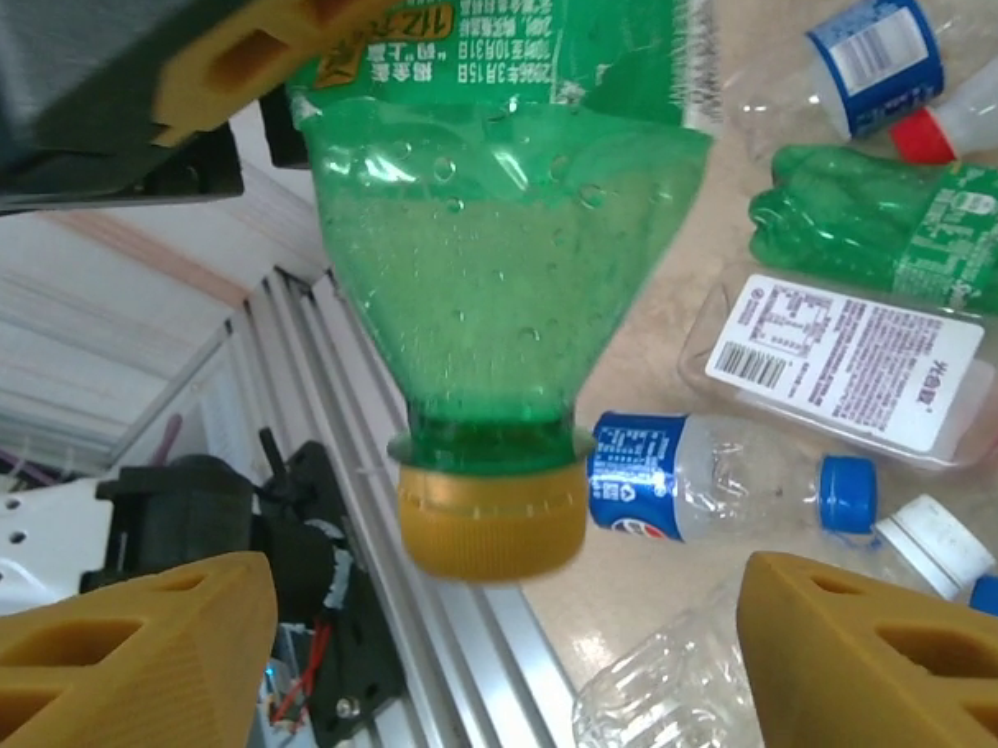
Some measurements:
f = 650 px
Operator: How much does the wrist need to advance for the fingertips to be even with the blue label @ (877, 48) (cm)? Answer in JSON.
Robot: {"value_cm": 25.0}
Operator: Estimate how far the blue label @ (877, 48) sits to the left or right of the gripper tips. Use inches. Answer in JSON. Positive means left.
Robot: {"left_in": -6.4}
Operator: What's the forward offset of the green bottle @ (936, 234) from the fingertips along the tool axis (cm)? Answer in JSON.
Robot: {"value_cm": 18.1}
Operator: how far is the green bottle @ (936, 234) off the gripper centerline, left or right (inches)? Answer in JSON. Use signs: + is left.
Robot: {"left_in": -6.6}
